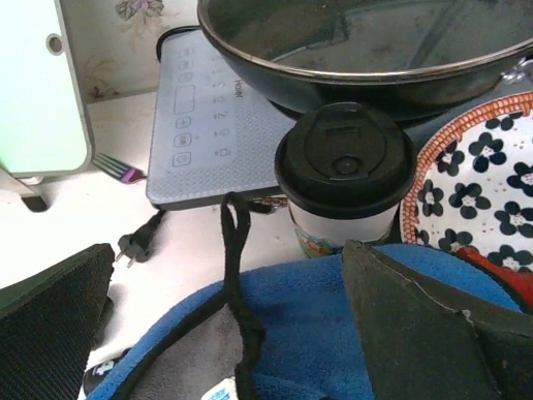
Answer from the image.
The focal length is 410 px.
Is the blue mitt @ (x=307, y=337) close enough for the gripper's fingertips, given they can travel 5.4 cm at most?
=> no
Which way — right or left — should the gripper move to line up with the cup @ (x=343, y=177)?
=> right
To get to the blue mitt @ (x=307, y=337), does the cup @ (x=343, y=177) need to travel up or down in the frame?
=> down
